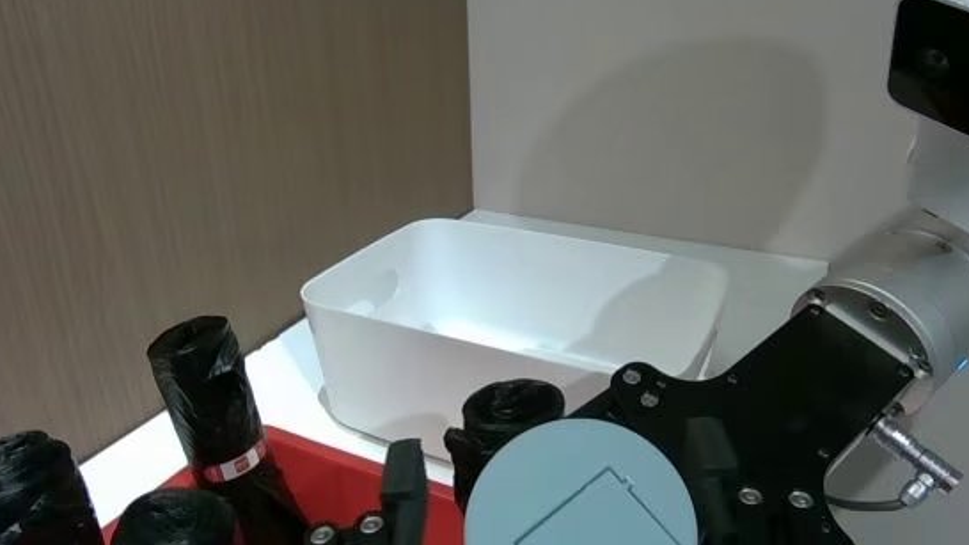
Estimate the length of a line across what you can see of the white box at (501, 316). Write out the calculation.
Physical size: about 31.2 cm
Opposite edges: (324, 373), (688, 257)
Size in the image = sqrt((688 - 324)^2 + (373 - 257)^2) = 382 px
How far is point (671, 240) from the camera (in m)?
0.92
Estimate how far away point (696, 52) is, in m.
0.83
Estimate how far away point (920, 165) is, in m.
0.23
